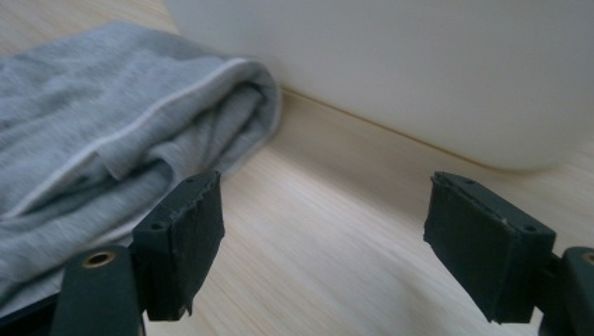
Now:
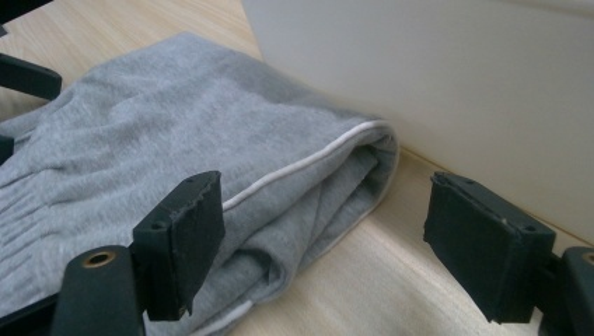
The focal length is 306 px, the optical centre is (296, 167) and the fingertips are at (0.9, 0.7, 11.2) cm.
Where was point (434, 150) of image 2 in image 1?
[313, 88]
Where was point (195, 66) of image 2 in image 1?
[121, 44]
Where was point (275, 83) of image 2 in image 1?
[186, 48]
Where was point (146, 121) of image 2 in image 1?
[76, 89]
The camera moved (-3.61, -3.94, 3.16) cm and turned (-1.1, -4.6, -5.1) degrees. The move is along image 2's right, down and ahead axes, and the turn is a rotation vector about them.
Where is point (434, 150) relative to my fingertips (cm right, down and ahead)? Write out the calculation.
Same point in image 1: (313, 88)
Lens distortion: small
Corrected for the turn = (313, 88) rotated by (1.1, 4.6, 5.1) degrees = (345, 84)
Parallax in x = 345 - 434 = -89 px
Pixels from centre = 345 - 296 = 49 px
Depth = (focal length * move right - pixels from centre * move ahead) / parallax = (306 * (-3.61) - 49 * 3.16) / (-89) = (-1104.66 - 154.84) / (-89) = -1259.5 / (-89) = 14.2 cm
Right of the camera = (x - centre x) * depth / focal length = (434 - 296) * 14.2 / 306 = 6.4 cm
Down from the camera = (y - centre y) * depth / focal length = (150 - 167) * 14.2 / 306 = -0.8 cm
Offset = (right, down, depth) - fingertips = (6.4, -0.8, 14.2) - (0.9, 0.7, 11.2) = (5.5, -1.5, 3.0) cm
Would closing now pinch that exact spot? no
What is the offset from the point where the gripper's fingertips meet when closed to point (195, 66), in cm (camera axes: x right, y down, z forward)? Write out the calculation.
Same point in image 1: (121, 44)
Lens distortion: small
Corrected for the turn = (121, 44) rotated by (1.1, 4.6, 5.1) degrees = (162, 29)
Parallax in y = 29 - 66 = -37 px
Pixels from centre = 29 - 167 = -138 px
Depth = (focal length * move down - pixels from centre * move ahead) / parallax = (306 * (-3.94) - (-138) * 3.16) / (-37) = (-1205.64 - (-436.08)) / (-37) = -769.56 / (-37) = 20.8 cm
Right of the camera = (x - centre x) * depth / focal length = (195 - 296) * 20.8 / 306 = -6.9 cm
Down from the camera = (y - centre y) * depth / focal length = (66 - 167) * 20.8 / 306 = -6.9 cm
Offset = (right, down, depth) - fingertips = (-6.9, -6.9, 20.8) - (0.9, 0.7, 11.2) = (-7.8, -7.6, 9.6) cm
Would closing now pinch that exact spot? no
